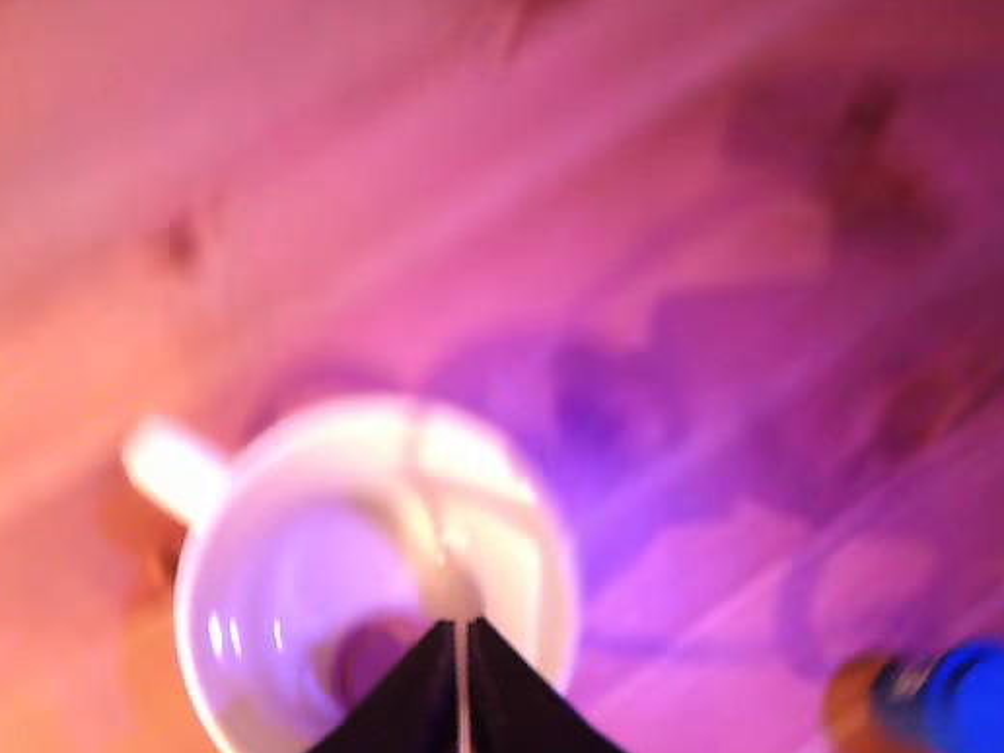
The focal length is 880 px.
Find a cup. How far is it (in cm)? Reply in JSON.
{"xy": [347, 485], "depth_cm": 21.7}
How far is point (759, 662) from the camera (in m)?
0.26
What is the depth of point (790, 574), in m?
0.27
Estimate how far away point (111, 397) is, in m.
0.26
